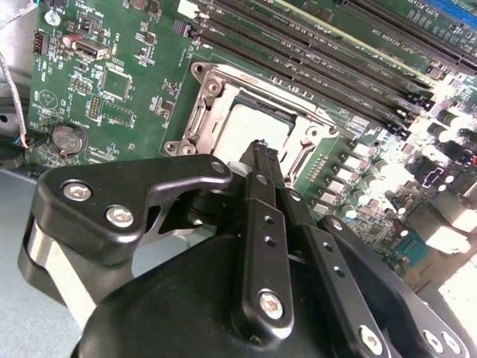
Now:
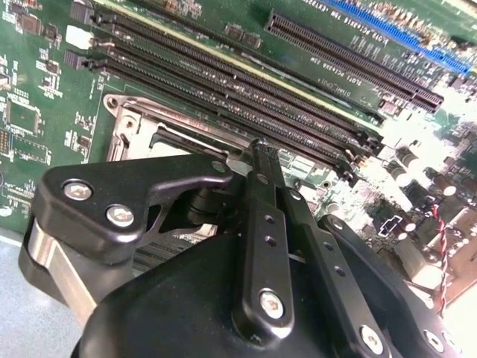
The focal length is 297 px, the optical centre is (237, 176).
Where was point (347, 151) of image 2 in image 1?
[398, 111]
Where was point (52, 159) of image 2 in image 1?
[136, 122]
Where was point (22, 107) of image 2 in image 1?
[117, 74]
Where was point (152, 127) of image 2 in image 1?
[233, 91]
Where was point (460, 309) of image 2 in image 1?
out of view
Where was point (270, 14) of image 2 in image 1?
out of view
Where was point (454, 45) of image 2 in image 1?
out of view
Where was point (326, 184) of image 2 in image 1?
[376, 143]
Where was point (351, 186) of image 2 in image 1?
[402, 141]
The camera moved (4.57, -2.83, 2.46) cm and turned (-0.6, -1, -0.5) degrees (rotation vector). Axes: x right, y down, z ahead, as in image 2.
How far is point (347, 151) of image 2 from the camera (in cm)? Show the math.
In image 1: (398, 111)
Lens distortion: small
Corrected for the turn = (398, 111) rotated by (0.6, 1, 0.5) degrees = (406, 109)
Disparity in x = 406 - 347 = 59 px
Pixels from centre = 406 - 237 = 169 px
Depth = (focal length * move right - pixels from centre * move ahead) / disparity = (297 * 4.57 - 169 * 2.46) / 59 = (1357.29 - 415.74) / 59 = 941.55 / 59 = 16.0 cm
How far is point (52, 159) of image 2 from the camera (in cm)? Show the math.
In image 1: (136, 122)
Lens distortion: small
Corrected for the turn = (136, 122) rotated by (0.6, 1, 0.5) degrees = (142, 118)
Disparity in x = 142 - 52 = 90 px
Pixels from centre = 142 - 237 = -95 px
Depth = (focal length * move right - pixels from centre * move ahead) / disparity = (297 * 4.57 - (-95) * 2.46) / 90 = (1357.29 - (-233.7)) / 90 = 1590.99 / 90 = 17.7 cm
